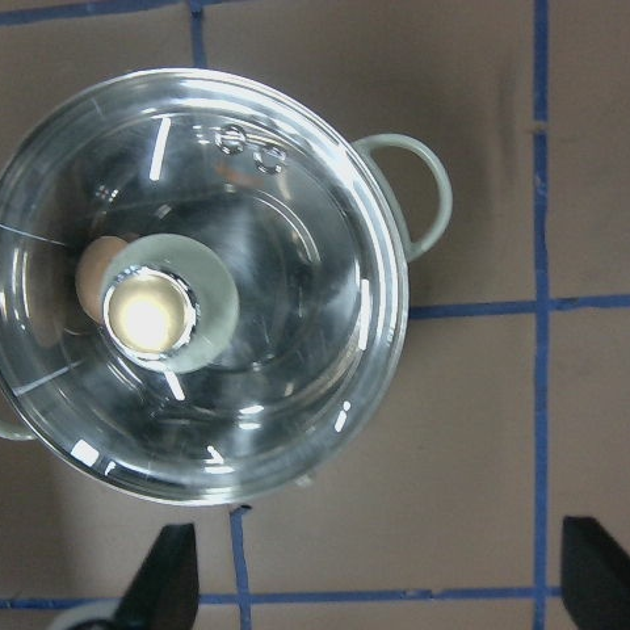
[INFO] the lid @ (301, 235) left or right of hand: left
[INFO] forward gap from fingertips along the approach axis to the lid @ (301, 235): 24.1 cm
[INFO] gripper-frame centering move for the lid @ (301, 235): 3.1 cm left, 8.3 cm up
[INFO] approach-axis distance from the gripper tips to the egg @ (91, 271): 23.4 cm
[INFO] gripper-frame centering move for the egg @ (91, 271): 16.4 cm left, 6.0 cm up
